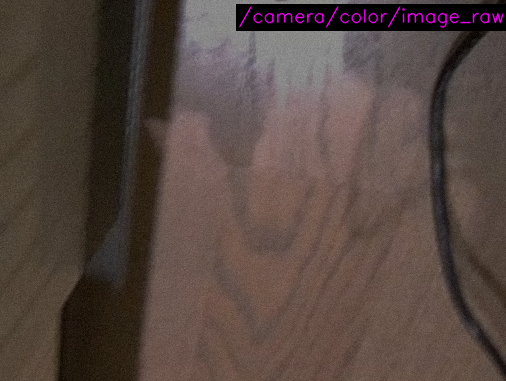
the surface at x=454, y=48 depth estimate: 54.0 centimetres
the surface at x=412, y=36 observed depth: 54.1 centimetres
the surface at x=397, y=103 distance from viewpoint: 55.9 centimetres
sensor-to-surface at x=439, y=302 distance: 61.3 centimetres
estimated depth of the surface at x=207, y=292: 63.5 centimetres
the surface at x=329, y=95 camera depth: 56.2 centimetres
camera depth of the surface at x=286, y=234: 60.7 centimetres
